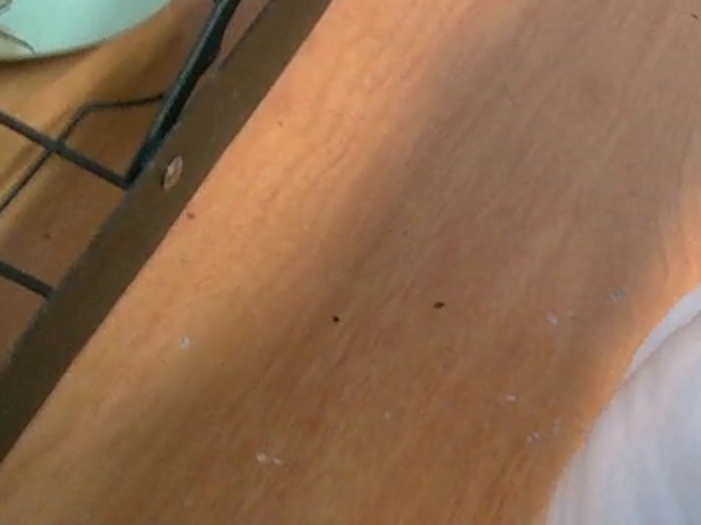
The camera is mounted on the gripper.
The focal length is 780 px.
the spot at (148,280) distance to camera:
9 in
distance from the spot at (202,312) to the spot at (518,300):
4 in
distance from camera to the spot at (348,26):
11 in
